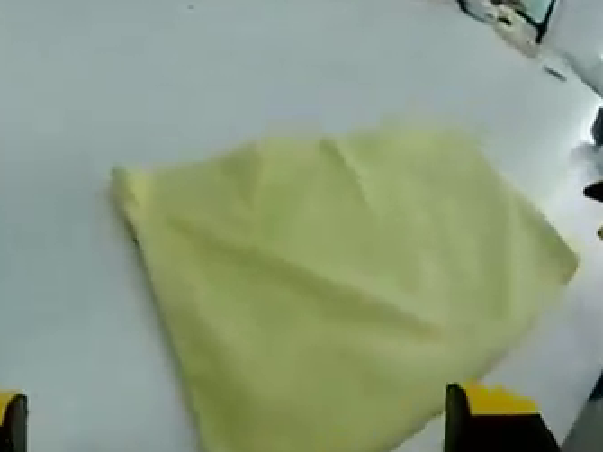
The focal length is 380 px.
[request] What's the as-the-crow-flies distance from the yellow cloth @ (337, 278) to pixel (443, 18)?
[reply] The distance is about 102.9 cm.
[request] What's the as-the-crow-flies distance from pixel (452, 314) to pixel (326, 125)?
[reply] The distance is about 19.8 cm.
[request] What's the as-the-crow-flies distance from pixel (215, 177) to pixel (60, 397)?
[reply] The distance is about 17.3 cm.
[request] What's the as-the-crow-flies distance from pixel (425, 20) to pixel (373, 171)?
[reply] The distance is about 74.6 cm.
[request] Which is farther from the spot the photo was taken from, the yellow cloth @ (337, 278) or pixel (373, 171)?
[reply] It's pixel (373, 171).
